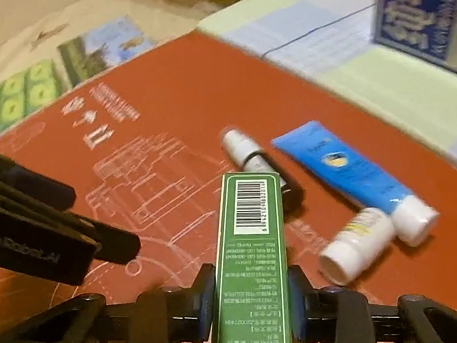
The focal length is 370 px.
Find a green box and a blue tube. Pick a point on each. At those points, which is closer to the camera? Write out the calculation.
Green box: at (252, 339), depth ≈ 11.0 cm
Blue tube: at (310, 145), depth ≈ 29.1 cm
Depths: 11.0 < 29.1
Closer to the camera: green box
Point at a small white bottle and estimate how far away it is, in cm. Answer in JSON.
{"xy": [368, 234], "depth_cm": 20.7}
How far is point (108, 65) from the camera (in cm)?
69.5
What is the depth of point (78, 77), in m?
0.693
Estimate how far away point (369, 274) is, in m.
0.218
